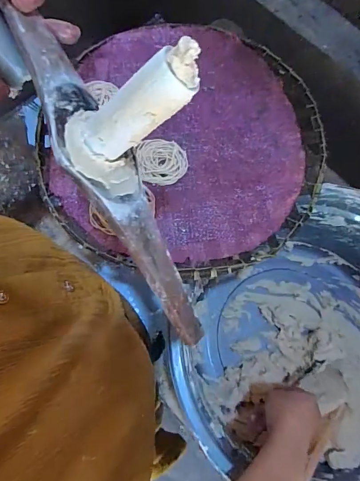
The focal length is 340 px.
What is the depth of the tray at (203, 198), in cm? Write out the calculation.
Endpoints: (35, 150), (326, 150)
Actual span ≈ 39.4 cm
Apparent span = 326 − 35 = 291 px
Depth = focal length × actual span ÷ apparent span = 340 × 39.4 ÷ 291 = 46.0 cm
